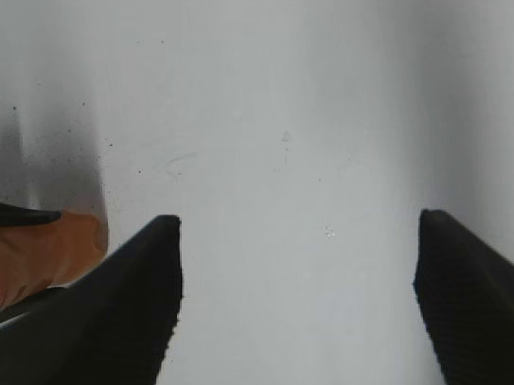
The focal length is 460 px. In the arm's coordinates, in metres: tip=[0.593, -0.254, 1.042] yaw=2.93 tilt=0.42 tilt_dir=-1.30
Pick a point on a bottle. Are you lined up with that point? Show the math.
Bottle: pixel (47, 247)
Spot straight below the gripper: (359, 164)
Offset right in the picture ~ -0.230 m
Offset up in the picture ~ -0.061 m
Picture right, in the arm's axes = (cos(yaw), sin(yaw)) = (cos(2.93), sin(2.93)) = (-0.978, 0.210)
Picture up, in the arm's axes = (-sin(yaw), cos(yaw)) = (-0.210, -0.978)
Move = offset right * picture right + offset up * picture up = -0.230 * (-0.978, 0.210) + (-0.061) * (-0.210, -0.978) = (0.238, 0.011) m
Goal = tip + move = (0.593, -0.254) + (0.238, 0.011) = (0.831, -0.243) m
Length of the move = sqrt(0.238**2 + 0.011**2) = 0.238 m
Lined up (within 0.02 m)? 0.238 >= 0.02, so no
